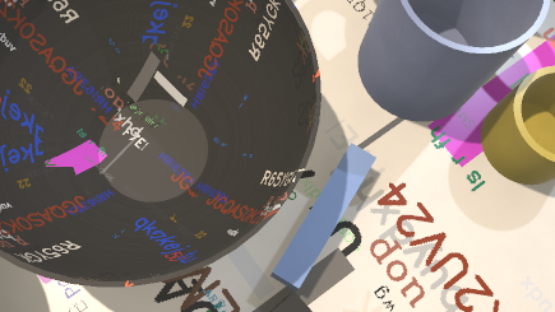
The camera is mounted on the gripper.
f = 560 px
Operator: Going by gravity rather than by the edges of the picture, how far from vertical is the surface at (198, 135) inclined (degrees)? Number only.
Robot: 88
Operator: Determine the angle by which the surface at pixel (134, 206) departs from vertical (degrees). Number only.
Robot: 45
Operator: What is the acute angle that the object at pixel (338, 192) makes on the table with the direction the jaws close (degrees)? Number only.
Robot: 58
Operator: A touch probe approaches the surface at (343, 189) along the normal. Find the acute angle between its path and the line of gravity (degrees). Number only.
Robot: 0
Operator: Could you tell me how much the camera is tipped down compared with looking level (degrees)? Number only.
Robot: 72
